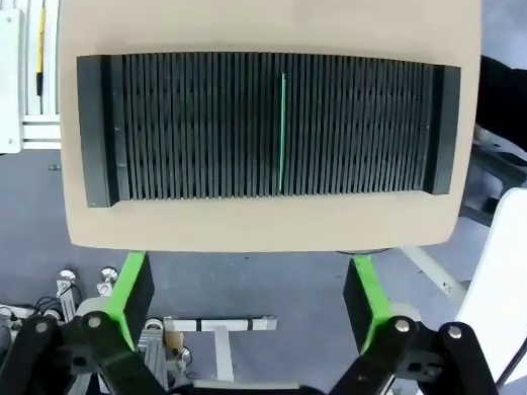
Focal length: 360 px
Q1. The rack at <192, 127> is how far from the camera? (in metres) A rough figure will do.
A1. Around 0.42 metres.

Q2. Before the grasp: does the rack at <192, 127> fit within a 0.4 metres grip aperture?
A2. Yes.

Q3. I'd like the distance from the camera to the BCB at <281, 132>. (in metres) A rough figure will do.
A3. Around 0.44 metres.

Q4. How far apart, point to point, are the rack at <192, 127> and the BCB at <281, 132>? (in metres) A rough figure will do.
A4. Around 0.11 metres.

